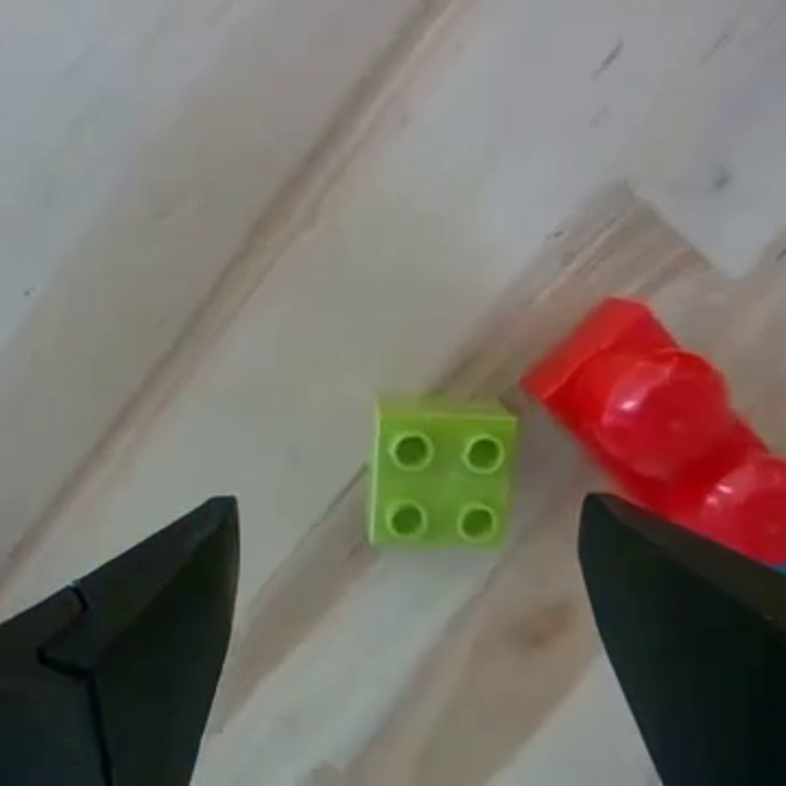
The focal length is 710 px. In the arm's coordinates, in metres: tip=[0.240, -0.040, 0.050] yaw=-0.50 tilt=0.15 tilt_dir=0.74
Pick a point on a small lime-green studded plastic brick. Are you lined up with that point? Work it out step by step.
Small lime-green studded plastic brick: pixel (444, 444)
Going straight down, the gripper lands at: (386, 438)
Offset right in the image ≈ 0.013 m
Offset up in the image ≈ -0.002 m
Image right, in the arm's axes = (cos(yaw), sin(yaw)) = (cos(-0.50), sin(-0.50)) = (0.878, -0.479)
Image up, in the arm's axes = (-sin(yaw), cos(yaw)) = (0.479, 0.878)
Move = offset right × image right + offset up × image up = 0.013 × (0.878, -0.479) + (-0.002) × (0.479, 0.878) = (0.010, -0.008) m
Target = tip + move = (0.240, -0.040) + (0.010, -0.008) = (0.250, -0.048) m
Length of the move = √(0.010² + (-0.008)²) = 0.013 m
Lined up (within 0.02 m)? 0.013 < 0.02, so yes
